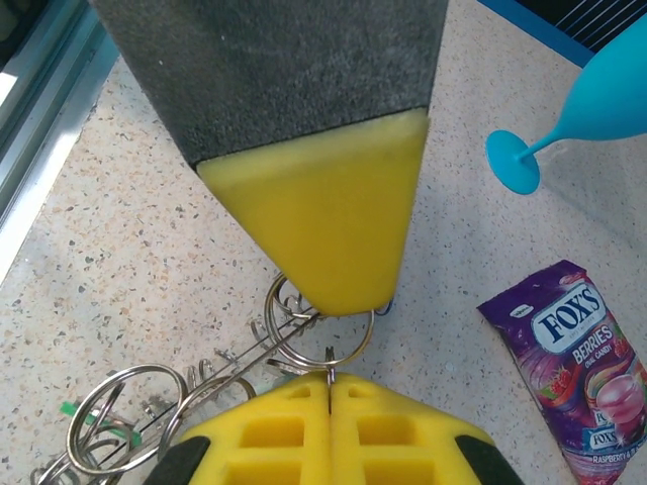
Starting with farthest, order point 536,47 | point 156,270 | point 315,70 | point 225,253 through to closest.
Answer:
point 536,47 → point 225,253 → point 156,270 → point 315,70

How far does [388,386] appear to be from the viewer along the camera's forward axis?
0.875 ft

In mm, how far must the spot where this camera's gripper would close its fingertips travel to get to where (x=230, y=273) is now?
166

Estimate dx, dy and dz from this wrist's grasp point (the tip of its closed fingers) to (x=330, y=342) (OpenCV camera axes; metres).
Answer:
(0.002, 0.028, 0.166)

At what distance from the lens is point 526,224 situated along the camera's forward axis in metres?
0.39

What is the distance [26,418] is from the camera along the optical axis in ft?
0.60

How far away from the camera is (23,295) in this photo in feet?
0.65

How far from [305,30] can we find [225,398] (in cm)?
21.0

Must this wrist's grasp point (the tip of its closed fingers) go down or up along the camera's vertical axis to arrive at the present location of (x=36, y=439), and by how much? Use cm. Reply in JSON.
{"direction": "down", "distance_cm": 5.5}

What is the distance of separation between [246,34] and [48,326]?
8.00 inches

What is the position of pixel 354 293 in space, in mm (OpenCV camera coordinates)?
(5, 9, 73)

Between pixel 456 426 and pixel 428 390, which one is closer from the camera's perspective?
pixel 456 426

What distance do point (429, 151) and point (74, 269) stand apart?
0.960ft

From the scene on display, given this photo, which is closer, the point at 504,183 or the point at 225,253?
the point at 225,253

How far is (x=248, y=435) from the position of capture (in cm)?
6.9

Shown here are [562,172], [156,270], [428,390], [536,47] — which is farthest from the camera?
[536,47]

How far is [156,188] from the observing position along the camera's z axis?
0.800ft

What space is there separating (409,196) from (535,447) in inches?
12.90

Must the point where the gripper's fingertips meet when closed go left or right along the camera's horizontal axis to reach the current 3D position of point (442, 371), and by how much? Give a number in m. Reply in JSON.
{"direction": "right", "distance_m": 0.085}

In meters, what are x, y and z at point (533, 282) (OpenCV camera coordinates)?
(0.188, 0.032, 0.356)

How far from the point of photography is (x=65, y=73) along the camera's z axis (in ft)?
0.82

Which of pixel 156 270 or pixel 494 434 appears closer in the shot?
pixel 156 270

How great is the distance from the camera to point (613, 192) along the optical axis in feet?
1.58

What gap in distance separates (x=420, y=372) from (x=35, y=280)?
0.792 ft

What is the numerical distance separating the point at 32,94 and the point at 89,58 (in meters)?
0.04

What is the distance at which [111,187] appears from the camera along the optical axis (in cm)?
23.3

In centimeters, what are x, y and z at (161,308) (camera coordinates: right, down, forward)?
(-9.2, 3.5, 22.3)
